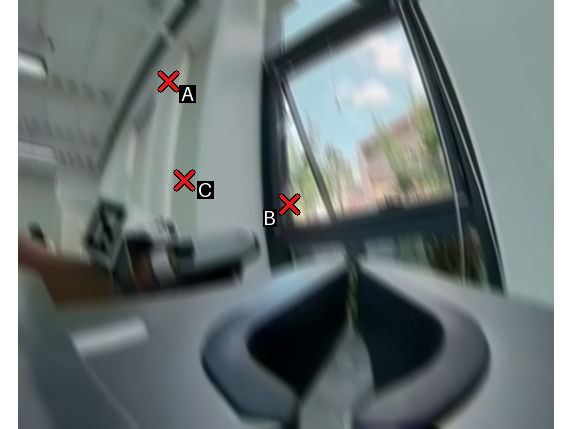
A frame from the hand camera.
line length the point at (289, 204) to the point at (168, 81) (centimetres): 135
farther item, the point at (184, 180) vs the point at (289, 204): point at (184, 180)
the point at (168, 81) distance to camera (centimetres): 149
